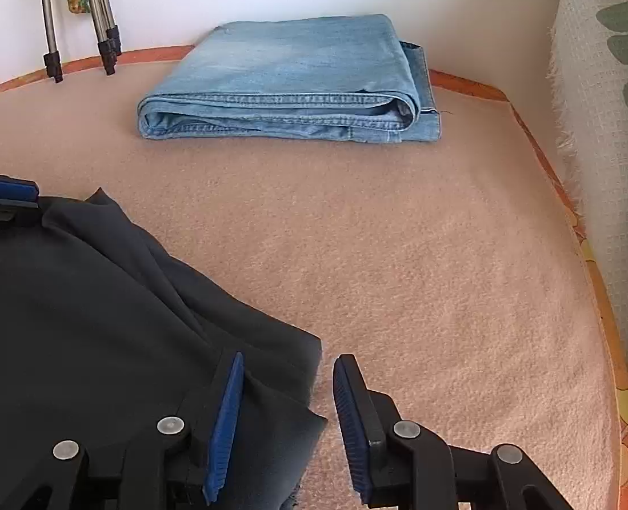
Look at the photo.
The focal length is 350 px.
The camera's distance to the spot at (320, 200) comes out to 23.0 cm.
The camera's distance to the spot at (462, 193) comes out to 25.0 cm.
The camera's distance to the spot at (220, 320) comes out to 16.0 cm.
